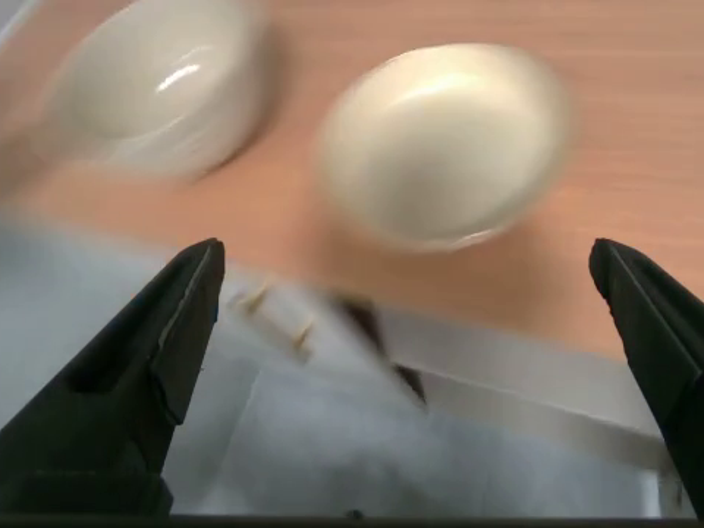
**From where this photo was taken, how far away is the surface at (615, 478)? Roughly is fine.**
Approximately 0.82 m.

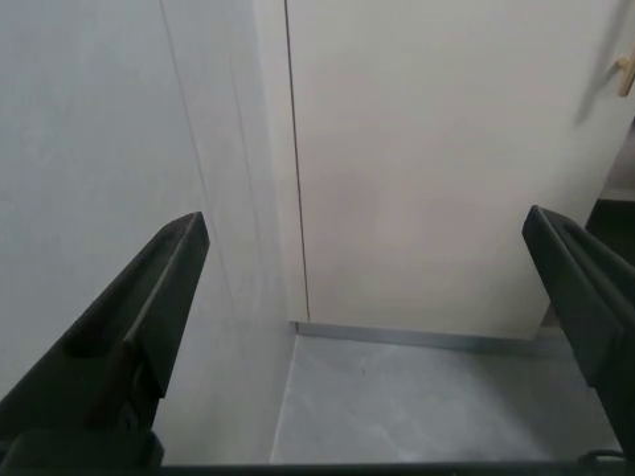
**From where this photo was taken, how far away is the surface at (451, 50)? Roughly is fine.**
Approximately 0.45 m.

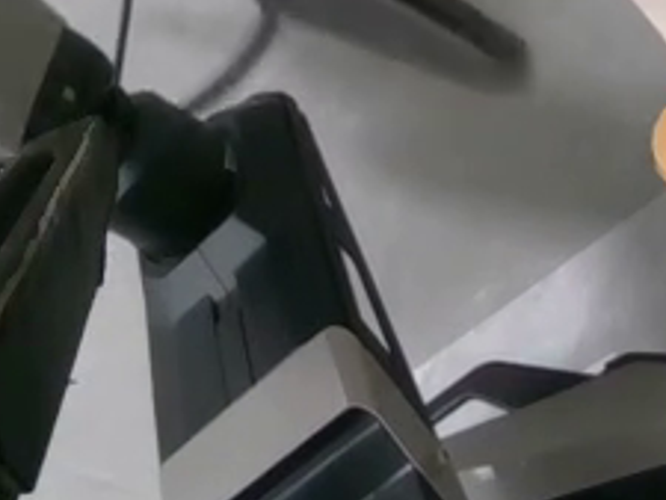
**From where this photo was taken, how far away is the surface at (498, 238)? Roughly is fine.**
Approximately 1.01 m.

